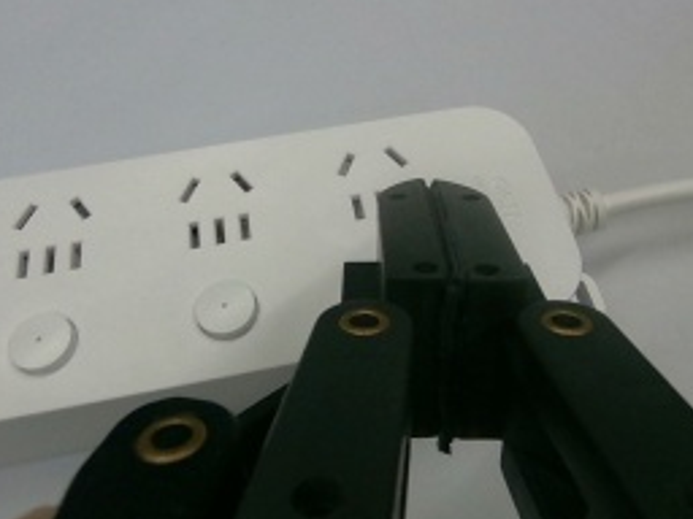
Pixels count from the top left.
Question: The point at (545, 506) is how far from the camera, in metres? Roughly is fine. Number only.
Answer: 0.07

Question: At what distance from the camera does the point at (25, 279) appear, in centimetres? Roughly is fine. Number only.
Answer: 15

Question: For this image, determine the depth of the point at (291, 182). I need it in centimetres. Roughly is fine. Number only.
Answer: 16

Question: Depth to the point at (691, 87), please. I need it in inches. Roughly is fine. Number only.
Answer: 8

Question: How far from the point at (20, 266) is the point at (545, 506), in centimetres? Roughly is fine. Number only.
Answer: 14

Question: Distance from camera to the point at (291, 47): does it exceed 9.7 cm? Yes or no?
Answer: yes

